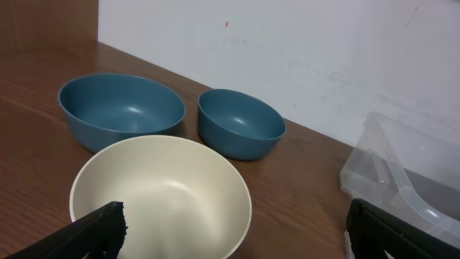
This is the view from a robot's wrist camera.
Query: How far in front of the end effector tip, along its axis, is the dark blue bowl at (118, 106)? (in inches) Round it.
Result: 12 in
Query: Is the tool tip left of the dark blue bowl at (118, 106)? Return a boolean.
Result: false
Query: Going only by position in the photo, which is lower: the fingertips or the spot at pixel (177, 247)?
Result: the spot at pixel (177, 247)
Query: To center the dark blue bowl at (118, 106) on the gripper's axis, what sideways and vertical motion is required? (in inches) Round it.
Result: 8 in left, 3 in down
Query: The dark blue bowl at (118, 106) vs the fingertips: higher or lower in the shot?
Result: higher
